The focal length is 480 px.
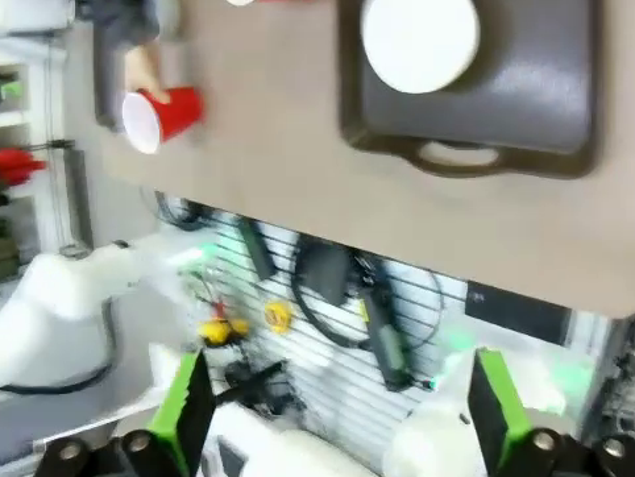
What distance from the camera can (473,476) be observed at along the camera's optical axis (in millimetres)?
444

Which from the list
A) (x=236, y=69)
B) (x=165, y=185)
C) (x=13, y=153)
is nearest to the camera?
(x=236, y=69)

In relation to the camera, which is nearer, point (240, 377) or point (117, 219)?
point (240, 377)

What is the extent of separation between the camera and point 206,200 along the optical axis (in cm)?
80.5

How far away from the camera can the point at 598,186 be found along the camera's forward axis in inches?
14.40

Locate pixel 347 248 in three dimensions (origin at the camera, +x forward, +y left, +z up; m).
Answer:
(0.784, -0.049, -0.016)

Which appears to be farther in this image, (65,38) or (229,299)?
(65,38)

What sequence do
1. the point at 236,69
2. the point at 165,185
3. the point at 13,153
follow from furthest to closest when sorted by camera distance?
the point at 13,153, the point at 165,185, the point at 236,69

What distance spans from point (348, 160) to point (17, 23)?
12.671ft

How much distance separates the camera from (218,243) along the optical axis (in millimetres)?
1079

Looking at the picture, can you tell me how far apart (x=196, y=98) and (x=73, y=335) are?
12.385 feet

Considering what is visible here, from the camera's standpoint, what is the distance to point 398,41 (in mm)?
409

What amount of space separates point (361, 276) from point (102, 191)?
3.108 metres

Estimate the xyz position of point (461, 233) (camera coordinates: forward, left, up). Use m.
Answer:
(0.481, -0.149, 0.004)

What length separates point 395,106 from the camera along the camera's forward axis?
495 millimetres

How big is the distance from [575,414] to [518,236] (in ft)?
0.988

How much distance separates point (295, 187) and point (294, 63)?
16.5 cm

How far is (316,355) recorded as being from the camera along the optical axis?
92.2 cm

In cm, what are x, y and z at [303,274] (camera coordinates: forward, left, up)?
(87.4, 2.6, -6.6)

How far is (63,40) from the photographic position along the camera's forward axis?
3302mm

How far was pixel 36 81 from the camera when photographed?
3.259 m

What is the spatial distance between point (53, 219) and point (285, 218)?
353.7cm

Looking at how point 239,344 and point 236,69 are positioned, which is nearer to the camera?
point 236,69
